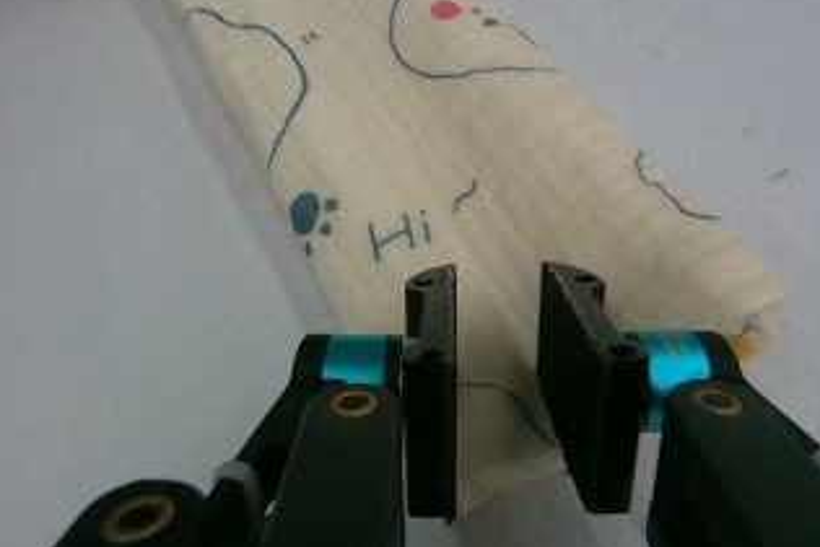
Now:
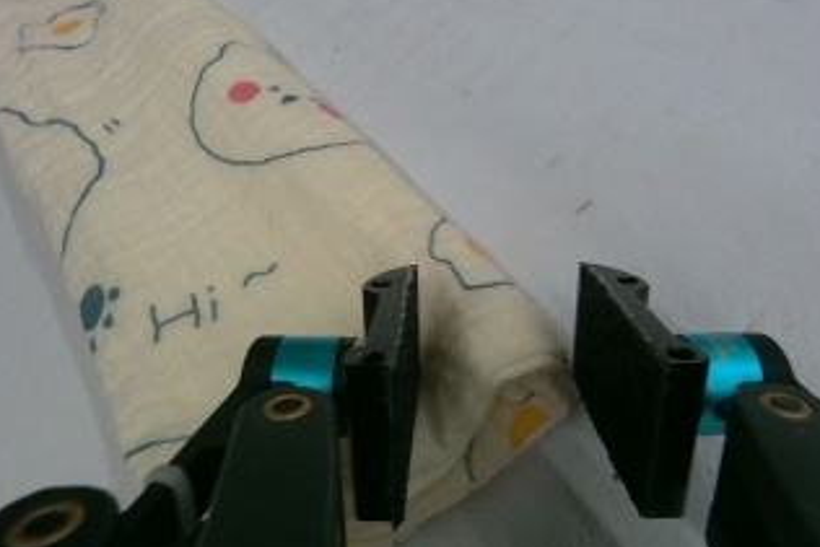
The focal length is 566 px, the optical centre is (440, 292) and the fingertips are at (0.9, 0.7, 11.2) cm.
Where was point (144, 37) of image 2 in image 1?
out of view
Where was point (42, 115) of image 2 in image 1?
[239, 17]
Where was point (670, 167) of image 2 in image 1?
out of view
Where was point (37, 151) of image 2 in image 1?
[239, 54]
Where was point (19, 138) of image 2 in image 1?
[217, 38]
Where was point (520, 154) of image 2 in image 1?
[714, 117]
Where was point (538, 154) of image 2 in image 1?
[732, 121]
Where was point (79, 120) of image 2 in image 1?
[277, 29]
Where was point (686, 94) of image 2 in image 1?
out of view
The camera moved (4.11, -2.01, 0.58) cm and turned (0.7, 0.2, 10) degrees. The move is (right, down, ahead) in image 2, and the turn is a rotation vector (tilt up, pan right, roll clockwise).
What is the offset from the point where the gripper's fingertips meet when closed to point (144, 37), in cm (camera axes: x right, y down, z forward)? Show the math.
In image 1: out of view, so can't triangulate
Depth by eye ≈ 18.4 cm
Right of the camera = (x − centre x) × depth ÷ focal length = (144 − 440) × 18.4 ÷ 566 = -9.6 cm
Down from the camera = (y − centre y) × depth ÷ focal length = (37 − 292) × 18.4 ÷ 566 = -8.3 cm
Offset = (right, down, depth) − fingertips = (-9.6, -8.3, 18.4) − (0.9, 0.7, 11.2) = (-10.5, -9.0, 7.2) cm
If I closed now, would that point be between the fingertips? no
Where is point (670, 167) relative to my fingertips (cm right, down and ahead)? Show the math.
In image 1: out of view, so can't triangulate
Depth by eye ≈ 12.5 cm
Right of the camera = (x − centre x) × depth ÷ focal length = (670 − 440) × 12.5 ÷ 566 = 5.1 cm
Down from the camera = (y − centre y) × depth ÷ focal length = (167 − 292) × 12.5 ÷ 566 = -2.8 cm
Offset = (right, down, depth) − fingertips = (5.1, -2.8, 12.5) − (0.9, 0.7, 11.2) = (4.2, -3.5, 1.3) cm
If I closed now, would that point be between the fingertips? no
